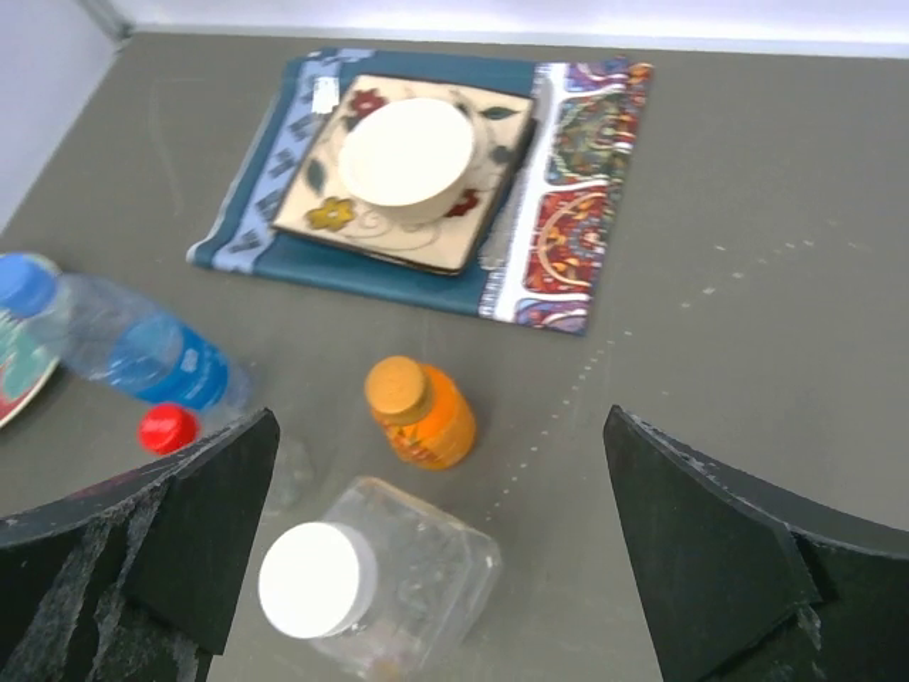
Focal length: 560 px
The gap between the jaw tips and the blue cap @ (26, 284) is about 288 mm.
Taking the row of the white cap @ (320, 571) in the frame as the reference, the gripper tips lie above it.
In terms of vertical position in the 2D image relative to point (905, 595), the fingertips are further up.
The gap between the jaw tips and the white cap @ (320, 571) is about 92 mm.
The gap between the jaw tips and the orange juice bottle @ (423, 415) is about 209 mm.
